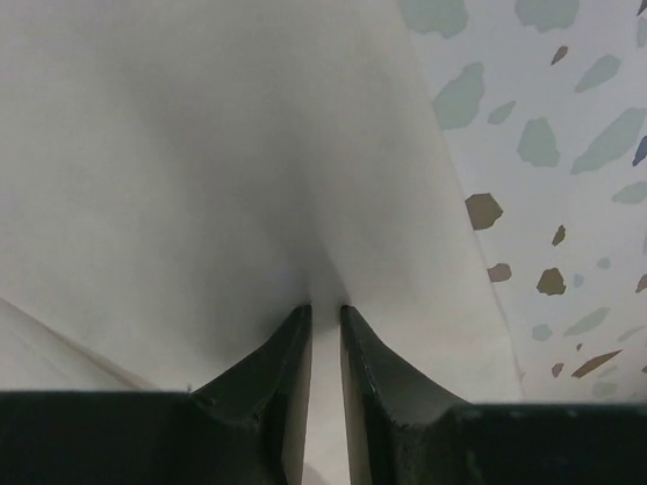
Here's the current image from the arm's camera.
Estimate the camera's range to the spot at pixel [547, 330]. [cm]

Estimated at 19.4 centimeters.

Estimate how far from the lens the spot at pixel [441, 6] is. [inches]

It's 4.2 inches away.

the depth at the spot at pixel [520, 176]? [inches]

It's 5.6 inches away.

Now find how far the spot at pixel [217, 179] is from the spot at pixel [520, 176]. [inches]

Close to 3.6 inches.

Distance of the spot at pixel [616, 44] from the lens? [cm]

Looks like 12.3 centimeters.

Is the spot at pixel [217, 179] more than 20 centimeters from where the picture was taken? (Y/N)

N

